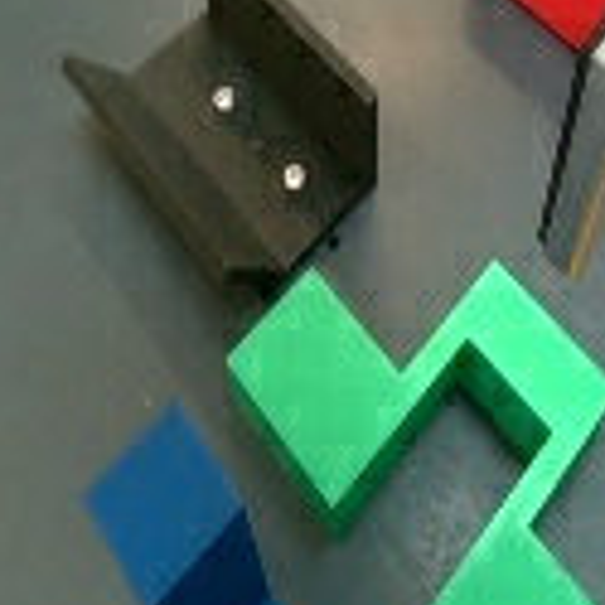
farther object (the spot at (283, 200) | the spot at (568, 375)): The spot at (283, 200).
the spot at (55, 94) distance from viewpoint: 39 cm.
3D dist the spot at (55, 94) to the spot at (283, 200): 13 cm.
viewer distance to the spot at (365, 263): 34 cm.
distance camera to the spot at (510, 171): 35 cm.
how much farther the spot at (486, 36) is than the spot at (471, 273): 5 cm.
